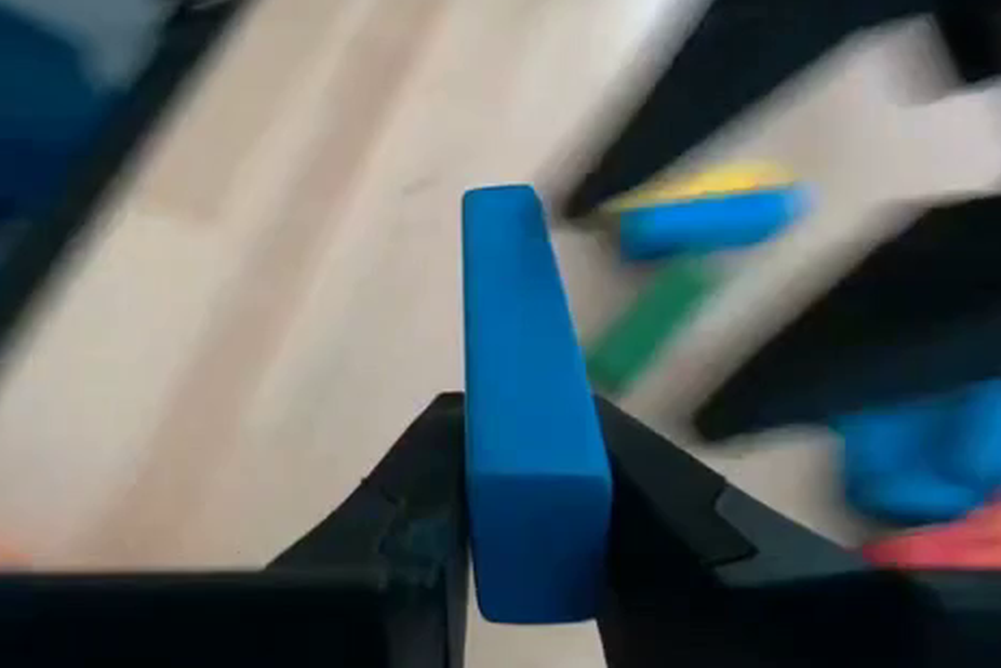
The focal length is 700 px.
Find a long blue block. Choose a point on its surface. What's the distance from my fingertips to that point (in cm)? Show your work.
Where the fingertips would meet: pixel (513, 437), depth ≈ 10.9 cm
Long blue block: pixel (537, 450), depth ≈ 7.4 cm
Forward = object depth - fingertip depth = 7.4 - 10.9 = -3.5 cm
Right of the fingertips ≈ -0.1 cm
Down from the fingertips ≈ -0.4 cm
Total distance = √(forward² + right² + down²) = √((-3.5)² + (-0.1)² + (-0.4)²) = 3.5 cm
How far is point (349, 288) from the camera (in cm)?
30.0
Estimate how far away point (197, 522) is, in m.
0.25
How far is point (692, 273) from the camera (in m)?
0.30
